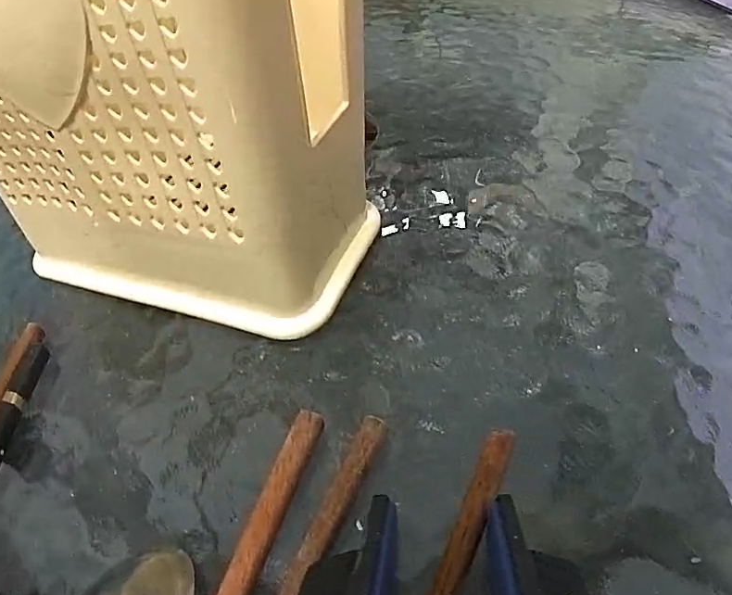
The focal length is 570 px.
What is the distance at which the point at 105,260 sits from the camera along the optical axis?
182 millimetres

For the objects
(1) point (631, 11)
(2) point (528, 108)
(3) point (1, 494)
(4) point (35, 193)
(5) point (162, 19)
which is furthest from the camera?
(1) point (631, 11)

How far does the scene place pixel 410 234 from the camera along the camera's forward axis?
19.8 cm

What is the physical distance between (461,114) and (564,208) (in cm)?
7.7

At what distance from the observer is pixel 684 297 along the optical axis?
0.551ft

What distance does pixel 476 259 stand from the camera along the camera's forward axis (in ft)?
0.612

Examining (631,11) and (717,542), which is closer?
(717,542)

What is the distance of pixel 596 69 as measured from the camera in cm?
28.3

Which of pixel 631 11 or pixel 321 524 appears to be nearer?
pixel 321 524

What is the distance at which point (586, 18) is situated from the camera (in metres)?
0.342

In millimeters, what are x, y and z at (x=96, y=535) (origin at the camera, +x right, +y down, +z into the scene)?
(-76, 62, 134)

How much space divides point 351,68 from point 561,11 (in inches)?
11.04

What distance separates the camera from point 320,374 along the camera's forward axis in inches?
6.36

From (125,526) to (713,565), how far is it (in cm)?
15.4

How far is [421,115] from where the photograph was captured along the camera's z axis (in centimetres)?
25.3

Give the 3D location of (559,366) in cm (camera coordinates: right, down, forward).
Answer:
(5.5, 1.9, 15.5)

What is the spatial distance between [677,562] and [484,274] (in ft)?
0.347

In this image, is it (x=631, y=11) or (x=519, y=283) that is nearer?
(x=519, y=283)

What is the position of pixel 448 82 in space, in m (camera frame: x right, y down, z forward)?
(0.039, -0.110, 0.274)

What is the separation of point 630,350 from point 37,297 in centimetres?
21.5

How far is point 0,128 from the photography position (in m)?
0.146

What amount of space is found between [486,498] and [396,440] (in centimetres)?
2.9

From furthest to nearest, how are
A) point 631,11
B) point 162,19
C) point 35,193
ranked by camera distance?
point 631,11
point 35,193
point 162,19
